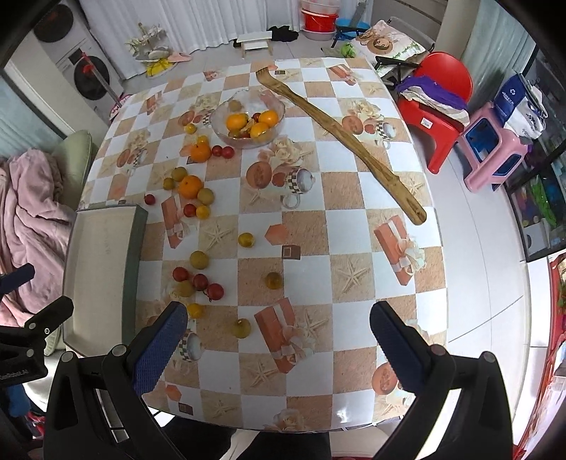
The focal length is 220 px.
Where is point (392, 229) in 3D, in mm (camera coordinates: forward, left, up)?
(291, -171, 18)

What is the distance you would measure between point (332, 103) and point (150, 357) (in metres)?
0.473

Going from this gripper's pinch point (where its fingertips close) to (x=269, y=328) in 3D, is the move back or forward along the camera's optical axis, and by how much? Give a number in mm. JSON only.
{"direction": "forward", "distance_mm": 143}

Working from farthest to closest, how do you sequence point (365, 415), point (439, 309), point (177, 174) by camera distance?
point (177, 174) > point (439, 309) > point (365, 415)

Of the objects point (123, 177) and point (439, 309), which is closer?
point (439, 309)

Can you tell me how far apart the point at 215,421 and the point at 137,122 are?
2.182 feet

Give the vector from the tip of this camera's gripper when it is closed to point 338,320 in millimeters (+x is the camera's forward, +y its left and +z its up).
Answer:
(138, -79, -68)

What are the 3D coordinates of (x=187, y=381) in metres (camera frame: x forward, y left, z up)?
(0.257, 0.135, -0.209)

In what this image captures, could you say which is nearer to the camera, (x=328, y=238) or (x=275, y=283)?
(x=275, y=283)

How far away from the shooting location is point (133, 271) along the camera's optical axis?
29.3cm

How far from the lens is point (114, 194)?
362 millimetres

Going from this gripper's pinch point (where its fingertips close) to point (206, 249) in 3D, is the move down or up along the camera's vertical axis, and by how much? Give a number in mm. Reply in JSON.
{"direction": "up", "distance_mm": 25}

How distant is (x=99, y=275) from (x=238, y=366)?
1.014ft

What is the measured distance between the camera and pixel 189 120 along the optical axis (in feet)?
1.286

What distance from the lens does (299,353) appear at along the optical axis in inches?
10.23

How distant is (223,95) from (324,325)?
0.499m

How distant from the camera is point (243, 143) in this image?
12.44 inches

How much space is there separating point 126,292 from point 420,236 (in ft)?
1.505

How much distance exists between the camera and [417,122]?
2.417 feet

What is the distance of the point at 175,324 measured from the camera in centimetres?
9.2

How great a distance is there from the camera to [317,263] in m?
0.290

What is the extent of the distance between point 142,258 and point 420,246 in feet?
1.453

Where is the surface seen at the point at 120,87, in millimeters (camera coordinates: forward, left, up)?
(1361, 1608, 1576)

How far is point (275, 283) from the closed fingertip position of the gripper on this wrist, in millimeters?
145

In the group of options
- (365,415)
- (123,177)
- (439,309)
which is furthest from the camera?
(123,177)

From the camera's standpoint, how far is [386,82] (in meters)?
0.788
